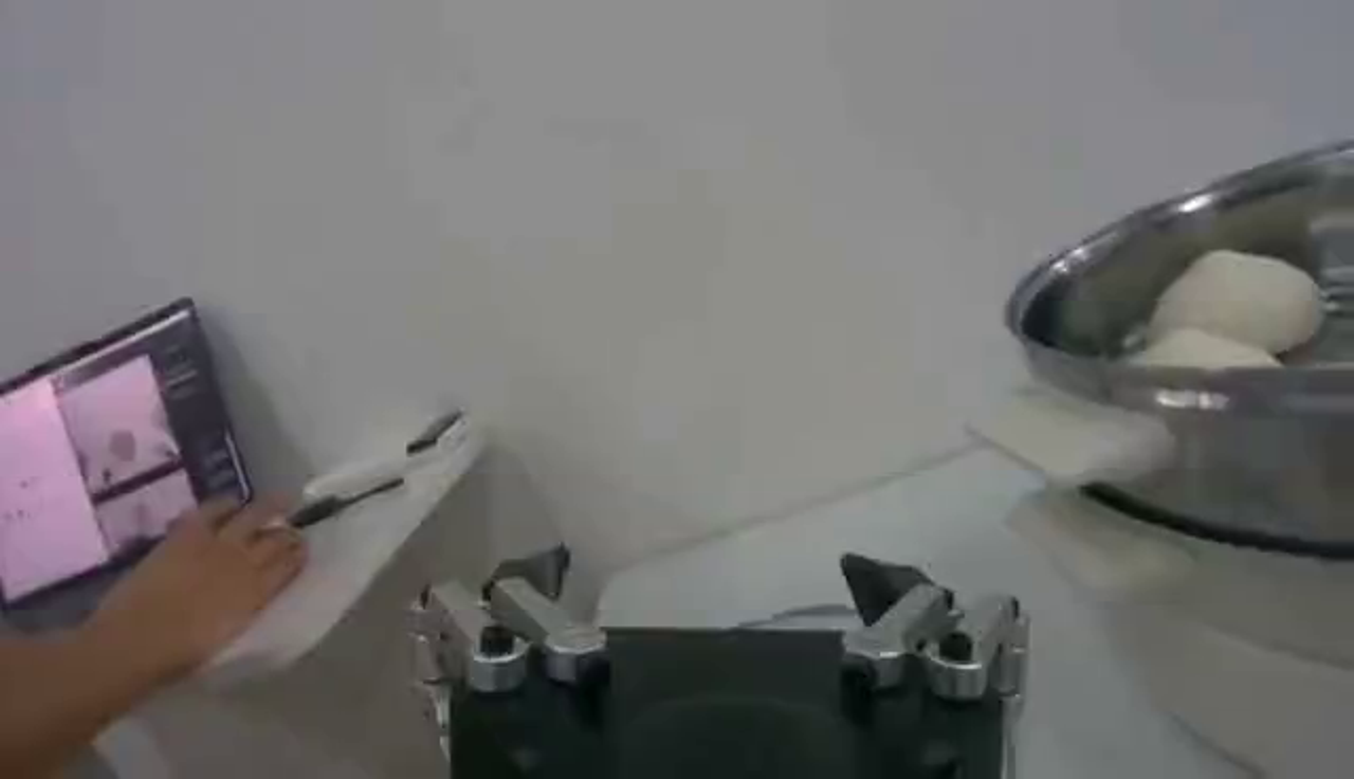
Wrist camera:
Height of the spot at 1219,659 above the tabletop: 8cm.
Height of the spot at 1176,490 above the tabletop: 17cm.
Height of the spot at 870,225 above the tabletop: 24cm.
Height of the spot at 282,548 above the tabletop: 24cm.
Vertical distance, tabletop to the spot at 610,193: 37cm.
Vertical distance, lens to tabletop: 36cm.
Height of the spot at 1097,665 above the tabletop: 0cm.
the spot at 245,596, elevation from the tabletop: 23cm.
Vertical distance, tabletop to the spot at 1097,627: 0cm.
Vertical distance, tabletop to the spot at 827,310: 18cm.
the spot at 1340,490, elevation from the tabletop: 18cm.
